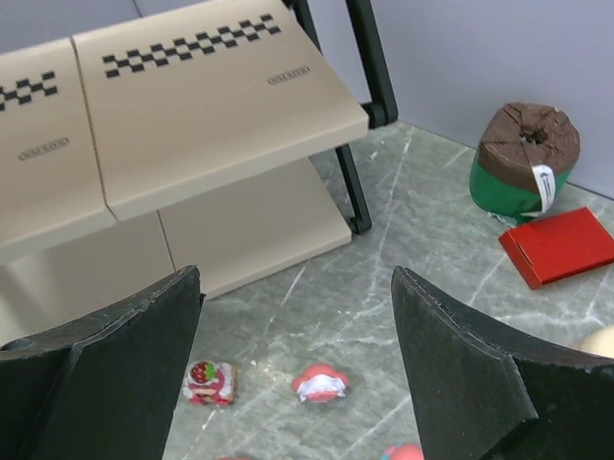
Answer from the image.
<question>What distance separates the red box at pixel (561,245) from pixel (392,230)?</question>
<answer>0.218 meters</answer>
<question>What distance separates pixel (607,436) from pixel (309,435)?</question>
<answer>0.434 meters</answer>
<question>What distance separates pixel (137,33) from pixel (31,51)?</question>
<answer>0.109 meters</answer>
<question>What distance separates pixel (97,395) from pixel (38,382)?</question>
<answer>0.019 meters</answer>
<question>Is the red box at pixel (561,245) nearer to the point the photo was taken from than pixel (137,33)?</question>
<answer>no</answer>
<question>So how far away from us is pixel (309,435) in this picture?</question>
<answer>0.429 meters</answer>
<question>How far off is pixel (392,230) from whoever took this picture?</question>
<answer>0.556 meters</answer>
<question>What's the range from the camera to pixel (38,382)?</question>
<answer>0.062 meters</answer>
